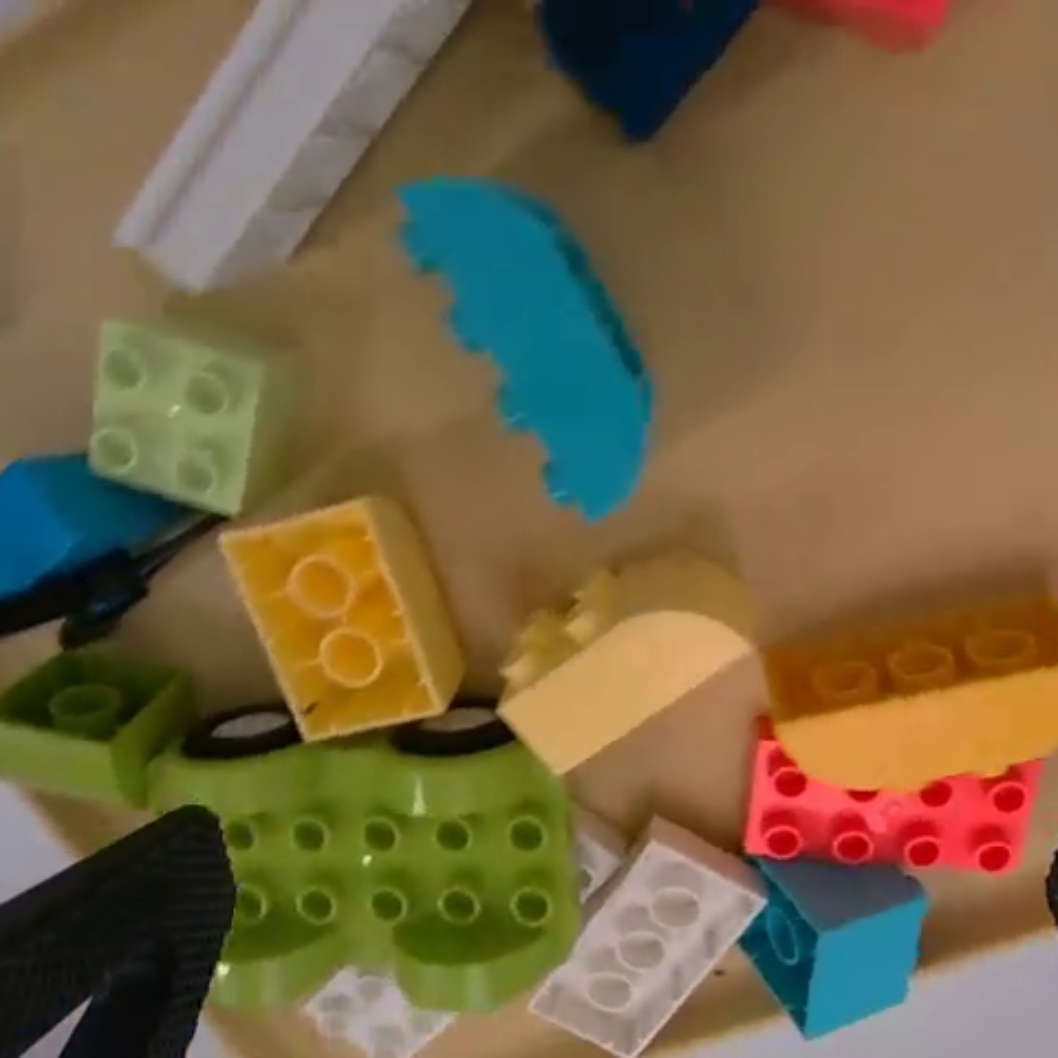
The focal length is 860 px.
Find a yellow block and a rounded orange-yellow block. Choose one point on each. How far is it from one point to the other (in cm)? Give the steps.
Yellow block: pixel (347, 618), depth ≈ 17.8 cm
Rounded orange-yellow block: pixel (933, 691), depth ≈ 16.5 cm
Difference in the image plane ≈ 11.8 cm
Depth difference = 17.8 - 16.5 = 1.3 cm
Straight-line distance = sqrt(difference in the image plane^2 + depth difference^2) = sqrt(11.8^2 + 1.3^2) = 11.9 cm
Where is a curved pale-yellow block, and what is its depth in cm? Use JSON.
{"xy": [627, 655], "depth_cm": 16.3}
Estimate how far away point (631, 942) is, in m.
0.206
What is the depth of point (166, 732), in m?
0.198
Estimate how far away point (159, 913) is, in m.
0.081
